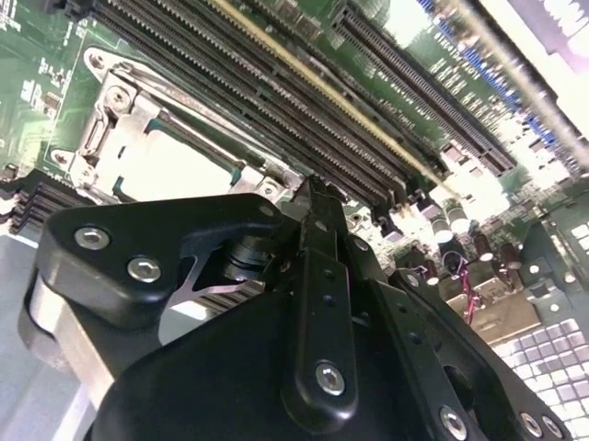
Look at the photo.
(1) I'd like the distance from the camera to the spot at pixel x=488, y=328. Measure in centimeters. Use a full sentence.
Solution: The spot at pixel x=488, y=328 has a depth from the camera of 18.2 cm.
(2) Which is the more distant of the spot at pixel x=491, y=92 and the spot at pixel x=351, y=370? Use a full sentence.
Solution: Out of the spot at pixel x=491, y=92 and the spot at pixel x=351, y=370, the one further from the camera is the spot at pixel x=491, y=92.
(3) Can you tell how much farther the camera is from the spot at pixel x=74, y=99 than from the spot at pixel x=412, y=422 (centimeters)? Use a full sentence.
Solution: The distance from the camera to the spot at pixel x=74, y=99 exceeds that to the spot at pixel x=412, y=422 by 8.2 cm.
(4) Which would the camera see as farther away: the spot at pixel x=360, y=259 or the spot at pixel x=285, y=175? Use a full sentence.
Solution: Of the spot at pixel x=360, y=259 and the spot at pixel x=285, y=175, the more distant from the viewpoint is the spot at pixel x=285, y=175.
